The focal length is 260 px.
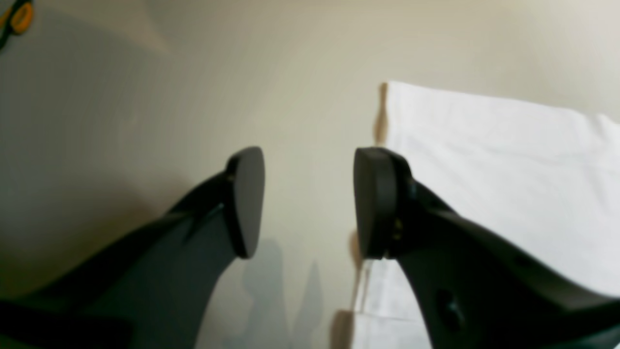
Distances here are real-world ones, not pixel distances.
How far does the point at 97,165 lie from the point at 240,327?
206mm

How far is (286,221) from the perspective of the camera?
23.6cm

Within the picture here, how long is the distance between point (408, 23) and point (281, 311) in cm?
32.7

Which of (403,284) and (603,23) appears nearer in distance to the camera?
(403,284)

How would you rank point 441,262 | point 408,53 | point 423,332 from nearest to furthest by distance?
point 441,262 → point 423,332 → point 408,53

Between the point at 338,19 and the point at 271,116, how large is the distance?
0.144 meters

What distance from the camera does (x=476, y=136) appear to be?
0.838 feet

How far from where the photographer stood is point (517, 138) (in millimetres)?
253

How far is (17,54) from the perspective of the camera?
29.2cm

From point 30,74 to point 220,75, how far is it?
0.699 feet

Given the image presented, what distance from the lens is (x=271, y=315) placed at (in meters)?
0.212

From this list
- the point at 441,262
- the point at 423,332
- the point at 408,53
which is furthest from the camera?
the point at 408,53

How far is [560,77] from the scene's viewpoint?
0.901 feet

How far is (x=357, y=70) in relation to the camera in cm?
28.2

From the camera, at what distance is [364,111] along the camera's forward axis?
0.874ft

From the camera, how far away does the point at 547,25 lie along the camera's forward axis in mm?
297

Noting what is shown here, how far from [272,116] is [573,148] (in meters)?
0.293

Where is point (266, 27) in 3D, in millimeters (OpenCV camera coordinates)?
(-55, -170, 298)

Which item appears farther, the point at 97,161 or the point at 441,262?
the point at 97,161

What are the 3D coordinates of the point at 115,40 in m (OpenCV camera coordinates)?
(-0.228, -0.156, 0.297)

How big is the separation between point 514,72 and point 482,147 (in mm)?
101

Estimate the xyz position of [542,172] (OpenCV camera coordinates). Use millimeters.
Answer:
(211, -5, 242)

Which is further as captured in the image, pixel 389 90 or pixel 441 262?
pixel 389 90
